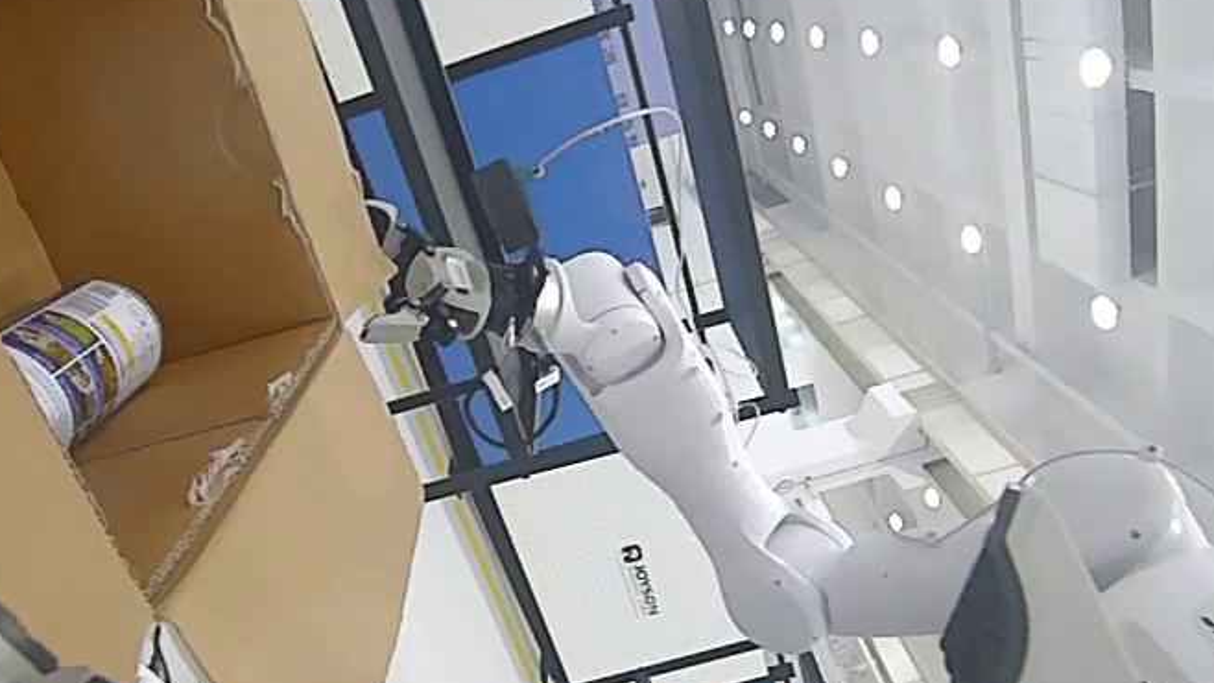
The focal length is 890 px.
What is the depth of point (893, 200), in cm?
643.7
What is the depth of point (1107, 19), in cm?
452.5
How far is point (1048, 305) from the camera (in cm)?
548.0
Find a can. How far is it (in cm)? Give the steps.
Position in the image: (83, 360)
Edges: (59, 296), (123, 404)
Apparent size = √((123 - 59)² + (404 - 296)²) = 126 px
Actual size ≈ 6.0 cm
Depth = focal length · actual size / apparent size = 890 · 6.0 / 126 = 42.4 cm
